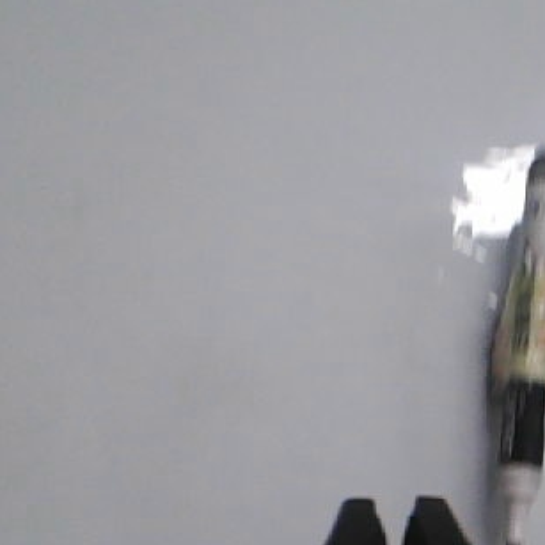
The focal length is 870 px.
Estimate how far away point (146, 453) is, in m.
0.297
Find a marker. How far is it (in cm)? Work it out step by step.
Position in the image: (535, 338)
Edges: (535, 157), (535, 497)
Size in pixels = 497 − 157 = 340 px
Real size ≈ 12.0 cm
Depth = focal length × real size / size in pixels = 870 × 12.0 / 340 = 30.7 cm
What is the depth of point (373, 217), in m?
0.332
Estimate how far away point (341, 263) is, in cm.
32.5
